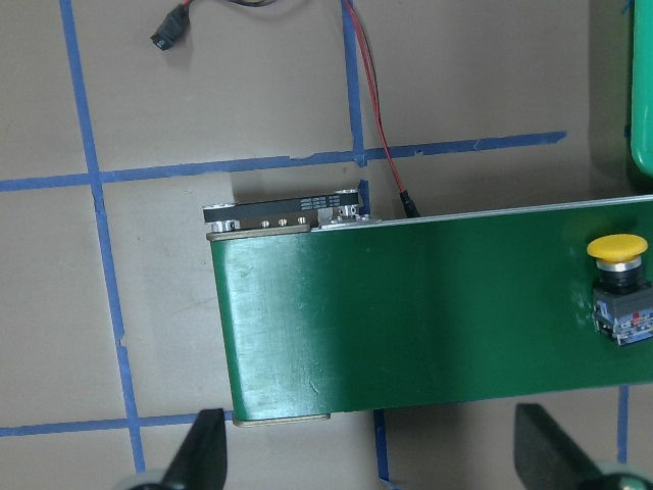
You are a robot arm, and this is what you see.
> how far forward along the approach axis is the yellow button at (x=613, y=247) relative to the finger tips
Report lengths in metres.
approximately 0.196 metres
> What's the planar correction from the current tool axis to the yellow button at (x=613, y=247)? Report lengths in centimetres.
right: 19.7 centimetres; up: 3.5 centimetres
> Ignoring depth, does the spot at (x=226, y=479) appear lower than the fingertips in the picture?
yes
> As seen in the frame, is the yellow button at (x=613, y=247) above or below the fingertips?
above
